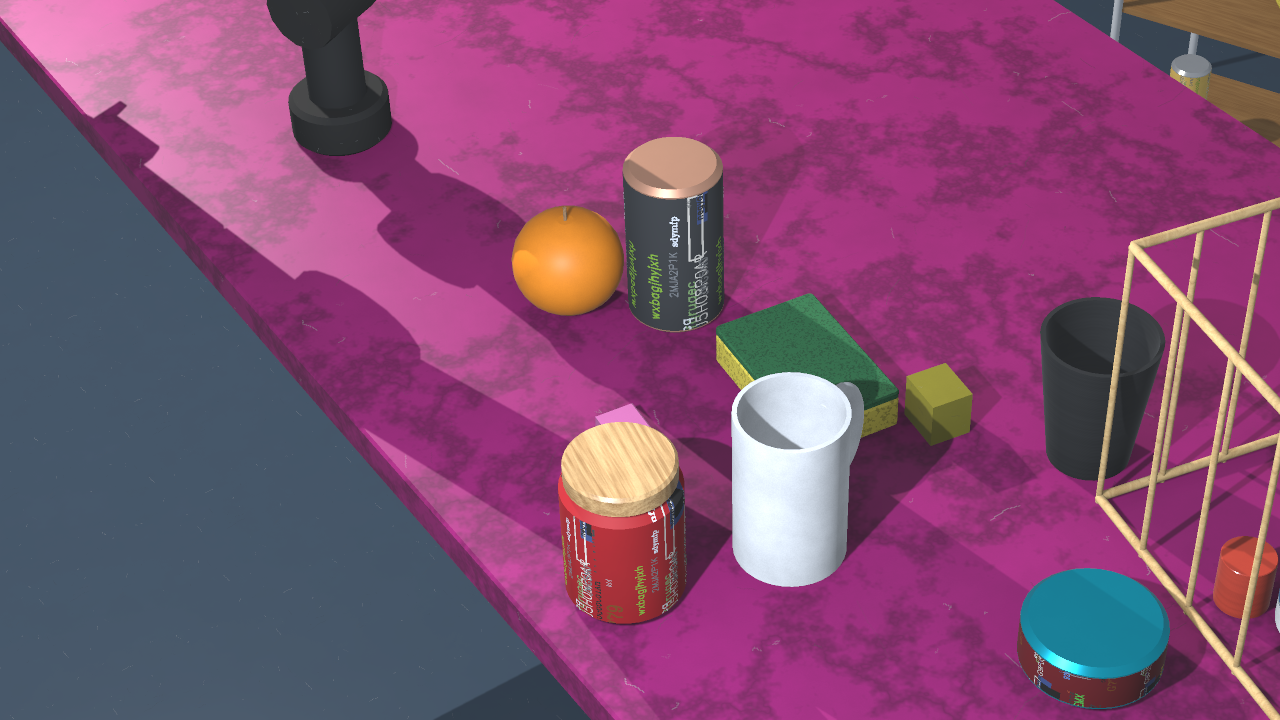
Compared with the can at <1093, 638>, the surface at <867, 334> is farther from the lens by 0.26 m.
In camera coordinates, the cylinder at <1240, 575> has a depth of 1.39 m.
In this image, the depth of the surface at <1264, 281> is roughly 1.64 m.
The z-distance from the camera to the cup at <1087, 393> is 1.44 m.
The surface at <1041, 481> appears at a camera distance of 1.50 m.
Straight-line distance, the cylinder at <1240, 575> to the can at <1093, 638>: 0.10 m.
